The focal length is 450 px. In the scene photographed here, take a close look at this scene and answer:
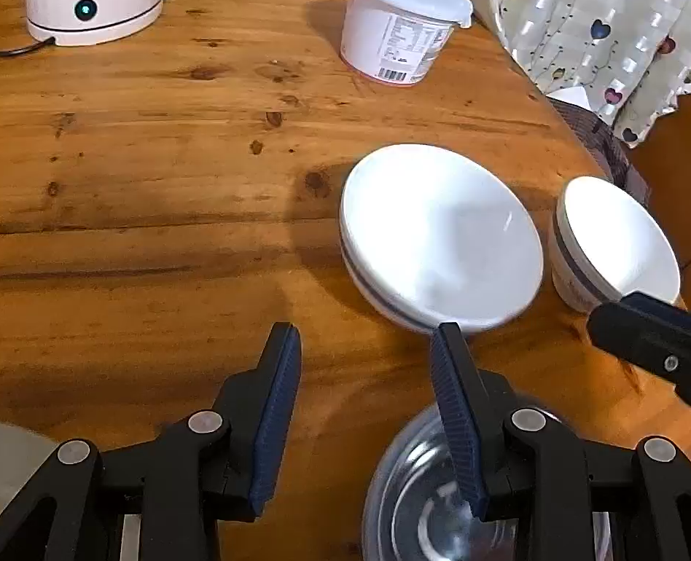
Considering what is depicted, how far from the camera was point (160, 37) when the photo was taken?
13.28 inches

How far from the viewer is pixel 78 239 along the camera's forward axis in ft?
0.730

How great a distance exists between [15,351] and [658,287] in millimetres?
397

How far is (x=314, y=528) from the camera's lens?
0.185 meters

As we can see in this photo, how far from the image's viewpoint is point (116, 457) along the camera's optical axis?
0.076 m

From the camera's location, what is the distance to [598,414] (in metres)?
0.253

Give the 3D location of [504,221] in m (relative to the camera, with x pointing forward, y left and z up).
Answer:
(0.244, -0.091, 0.033)

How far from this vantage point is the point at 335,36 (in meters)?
0.409

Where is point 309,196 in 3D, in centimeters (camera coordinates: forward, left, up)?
(28.5, 2.3, 5.4)

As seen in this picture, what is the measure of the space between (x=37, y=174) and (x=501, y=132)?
1.287ft

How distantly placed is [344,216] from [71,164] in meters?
0.187

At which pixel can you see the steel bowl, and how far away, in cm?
(438, 534), 19.4 cm

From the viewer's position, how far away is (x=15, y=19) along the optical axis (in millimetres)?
303

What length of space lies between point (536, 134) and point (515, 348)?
0.257m

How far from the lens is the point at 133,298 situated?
21.7 centimetres

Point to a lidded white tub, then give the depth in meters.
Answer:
[399,25], 0.322 meters

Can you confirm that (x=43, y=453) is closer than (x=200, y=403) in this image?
Yes

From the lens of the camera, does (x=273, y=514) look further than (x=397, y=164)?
No

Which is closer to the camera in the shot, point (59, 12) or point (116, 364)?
point (116, 364)
